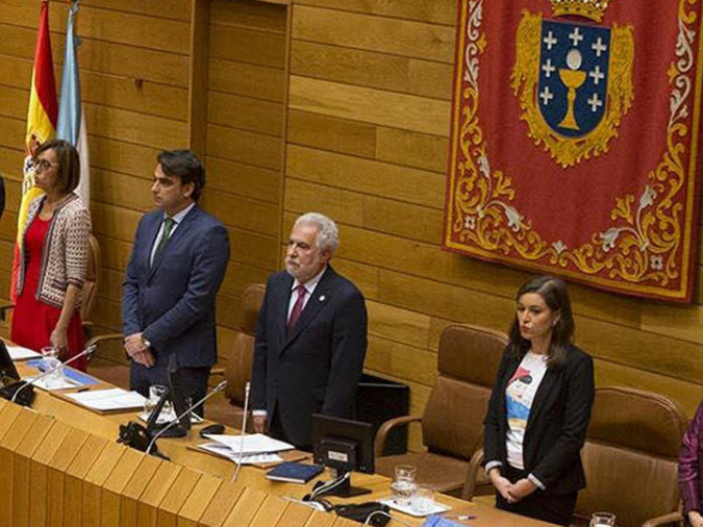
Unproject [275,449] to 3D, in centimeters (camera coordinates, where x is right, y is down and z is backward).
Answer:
(-26, 63, -572)

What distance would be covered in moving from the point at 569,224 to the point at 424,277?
92cm

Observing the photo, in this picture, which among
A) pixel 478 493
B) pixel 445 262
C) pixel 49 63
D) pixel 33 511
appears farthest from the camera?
pixel 49 63

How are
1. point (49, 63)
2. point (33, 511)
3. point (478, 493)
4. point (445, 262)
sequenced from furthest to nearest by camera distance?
point (49, 63) → point (445, 262) → point (478, 493) → point (33, 511)

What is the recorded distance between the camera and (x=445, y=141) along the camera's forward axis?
24.9 ft

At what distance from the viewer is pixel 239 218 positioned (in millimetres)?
8826

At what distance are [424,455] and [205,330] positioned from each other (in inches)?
40.8

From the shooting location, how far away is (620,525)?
610 cm

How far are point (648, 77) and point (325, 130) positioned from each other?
1894mm

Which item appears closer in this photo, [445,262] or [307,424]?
[307,424]

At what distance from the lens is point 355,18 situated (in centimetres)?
790

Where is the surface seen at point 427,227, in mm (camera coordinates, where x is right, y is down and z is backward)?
(347, -164, -7689)

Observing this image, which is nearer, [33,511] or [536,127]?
[33,511]

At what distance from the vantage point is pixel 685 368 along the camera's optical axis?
6.75 m

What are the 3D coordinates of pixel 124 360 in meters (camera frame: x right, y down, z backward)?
(-1.29, 0.55, -9.58)

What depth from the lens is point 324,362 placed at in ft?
20.5

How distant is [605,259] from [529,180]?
521 millimetres

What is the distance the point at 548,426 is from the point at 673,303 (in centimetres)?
139

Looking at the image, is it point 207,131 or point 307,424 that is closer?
point 307,424

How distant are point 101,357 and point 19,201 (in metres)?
1.14

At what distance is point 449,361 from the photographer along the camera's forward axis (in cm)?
688

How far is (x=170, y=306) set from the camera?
674 centimetres

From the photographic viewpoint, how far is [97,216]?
31.3ft
